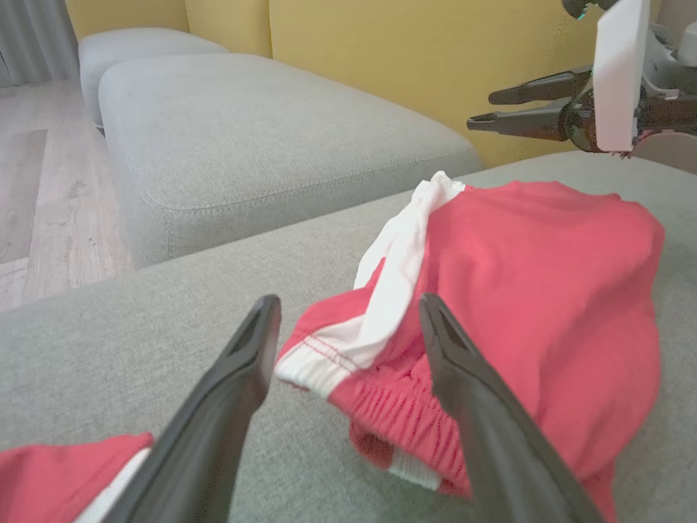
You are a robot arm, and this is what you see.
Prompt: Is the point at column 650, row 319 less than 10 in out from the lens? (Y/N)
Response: Y.

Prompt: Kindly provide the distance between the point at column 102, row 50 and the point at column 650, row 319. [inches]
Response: 69.9

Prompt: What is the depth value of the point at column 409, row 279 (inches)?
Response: 5.4

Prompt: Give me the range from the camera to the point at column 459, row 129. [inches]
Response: 27.4

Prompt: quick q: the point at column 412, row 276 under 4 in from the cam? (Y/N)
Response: N.

